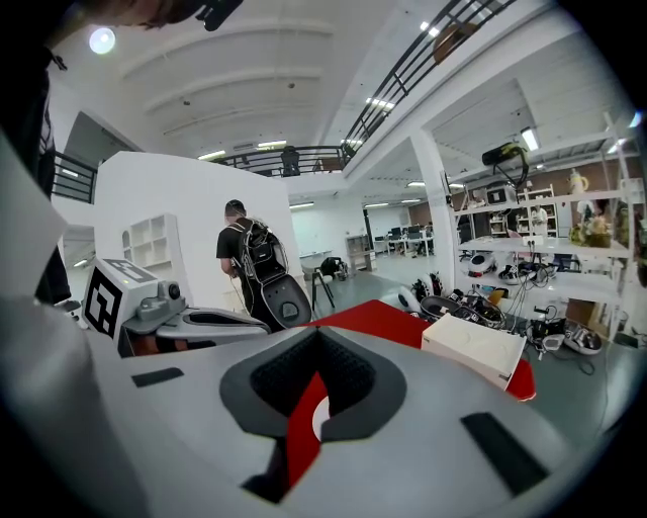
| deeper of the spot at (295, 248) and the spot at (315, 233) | The spot at (315, 233). |
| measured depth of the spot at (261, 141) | 5.7 m. |
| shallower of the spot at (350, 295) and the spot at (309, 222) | The spot at (350, 295). |
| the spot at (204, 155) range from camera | 5.0 m. |
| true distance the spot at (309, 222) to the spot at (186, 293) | 3.9 m. |
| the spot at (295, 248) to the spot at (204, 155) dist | 7.0 m. |
